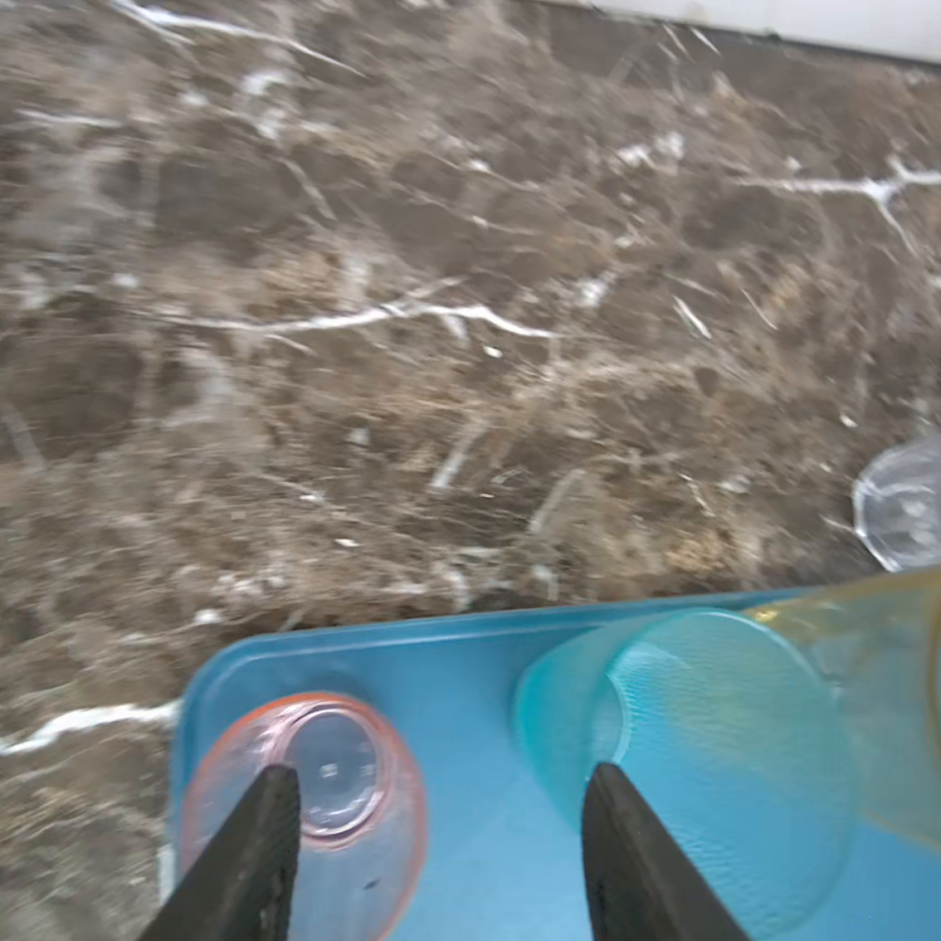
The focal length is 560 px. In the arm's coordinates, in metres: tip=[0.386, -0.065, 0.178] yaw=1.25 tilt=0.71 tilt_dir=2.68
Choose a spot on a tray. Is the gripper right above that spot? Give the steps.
Tray: at (497, 919)
Going straight down, the gripper lands at: (389, 694)
Gap right in the image ≈ 0.047 m
Gap up in the image ≈ -0.087 m
Image right, in the arm's axes = (cos(yaw), sin(yaw)) = (cos(1.25), sin(1.25)) = (0.315, 0.949)
Image up, in the arm's axes = (-sin(yaw), cos(yaw)) = (-0.949, 0.315)
Move = gap right · image right + gap up · image up = 0.047 · (0.315, 0.949) + (-0.087) · (-0.949, 0.315) = (0.097, 0.017) m
Target = tip + move = (0.386, -0.065) + (0.097, 0.017) = (0.483, -0.048) m
Distance to move = √(0.097² + 0.017²) = 0.098 m
Lined up (within 0.02 m)? 0.098 ≥ 0.02, so no
